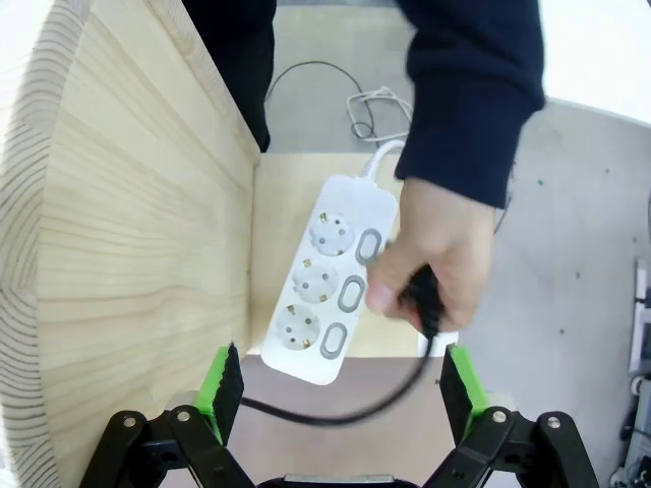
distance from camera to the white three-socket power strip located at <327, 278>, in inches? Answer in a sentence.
The camera sees the white three-socket power strip located at <327, 278> at a depth of 12.2 inches.
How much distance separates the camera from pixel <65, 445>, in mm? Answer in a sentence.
From the viewpoint of this photo, pixel <65, 445> is 83 millimetres away.
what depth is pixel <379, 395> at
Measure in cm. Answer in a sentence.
The range from the camera to pixel <379, 395> is 38.6 centimetres.
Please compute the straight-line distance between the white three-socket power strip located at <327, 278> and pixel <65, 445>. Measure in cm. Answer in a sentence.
From the white three-socket power strip located at <327, 278> to pixel <65, 445> it is 24.4 centimetres.
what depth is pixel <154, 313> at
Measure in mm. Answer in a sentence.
The depth of pixel <154, 313> is 155 millimetres.
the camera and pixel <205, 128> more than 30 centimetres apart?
No.
